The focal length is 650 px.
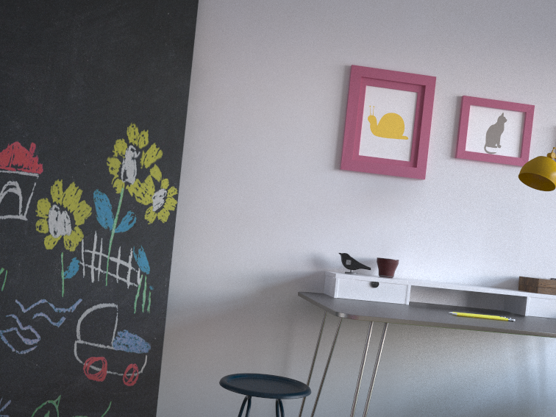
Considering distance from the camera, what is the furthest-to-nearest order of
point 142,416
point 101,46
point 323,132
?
point 323,132, point 101,46, point 142,416

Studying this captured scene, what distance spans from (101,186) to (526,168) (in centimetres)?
162

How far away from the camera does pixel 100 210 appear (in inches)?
98.9

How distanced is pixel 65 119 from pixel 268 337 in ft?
3.91

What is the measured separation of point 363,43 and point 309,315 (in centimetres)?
118

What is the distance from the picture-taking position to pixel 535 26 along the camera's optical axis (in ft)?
9.62

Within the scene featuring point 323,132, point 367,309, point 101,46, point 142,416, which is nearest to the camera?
point 367,309

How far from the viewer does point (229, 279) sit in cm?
270

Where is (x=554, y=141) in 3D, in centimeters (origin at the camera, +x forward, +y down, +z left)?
(293, -29, -122)

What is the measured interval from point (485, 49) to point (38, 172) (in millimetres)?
1939

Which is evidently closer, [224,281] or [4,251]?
[4,251]

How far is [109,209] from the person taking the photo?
99.3 inches

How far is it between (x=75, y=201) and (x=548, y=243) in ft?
6.65

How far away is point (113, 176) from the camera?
254cm

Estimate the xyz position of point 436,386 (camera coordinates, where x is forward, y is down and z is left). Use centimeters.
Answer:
(281, 78, -69)

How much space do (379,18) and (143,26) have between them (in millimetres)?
987

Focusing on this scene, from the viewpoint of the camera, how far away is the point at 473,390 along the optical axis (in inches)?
111

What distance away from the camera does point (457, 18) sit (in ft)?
9.47

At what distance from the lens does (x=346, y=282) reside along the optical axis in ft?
8.42

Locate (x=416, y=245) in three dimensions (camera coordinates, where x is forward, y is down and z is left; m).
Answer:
(2.82, 0.16, -0.60)

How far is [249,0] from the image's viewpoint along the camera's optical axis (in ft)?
9.07
